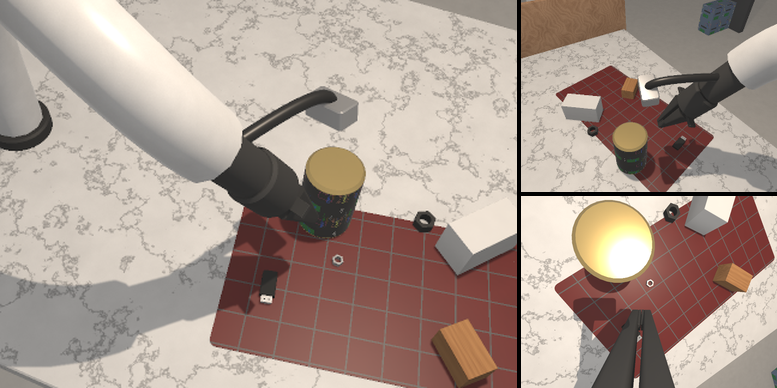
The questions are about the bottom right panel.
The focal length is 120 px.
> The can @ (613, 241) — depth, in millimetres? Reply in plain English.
Measured from the camera, the can @ (613, 241) is 105 millimetres away.
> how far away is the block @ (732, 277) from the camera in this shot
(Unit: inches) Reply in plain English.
The z-distance from the camera to the block @ (732, 277) is 9.4 inches.
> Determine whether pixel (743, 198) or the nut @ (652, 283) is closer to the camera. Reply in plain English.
Comparing how far pixel (743, 198) and the nut @ (652, 283) are from the camera, the nearer is the nut @ (652, 283).
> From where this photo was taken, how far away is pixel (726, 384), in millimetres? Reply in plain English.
In this image, the depth of pixel (726, 384) is roughly 1287 millimetres.
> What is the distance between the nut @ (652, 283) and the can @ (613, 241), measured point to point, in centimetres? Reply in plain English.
The distance from the nut @ (652, 283) to the can @ (613, 241) is 13.2 centimetres.
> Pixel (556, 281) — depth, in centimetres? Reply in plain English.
The estimated depth of pixel (556, 281) from the camera is 19.1 centimetres.
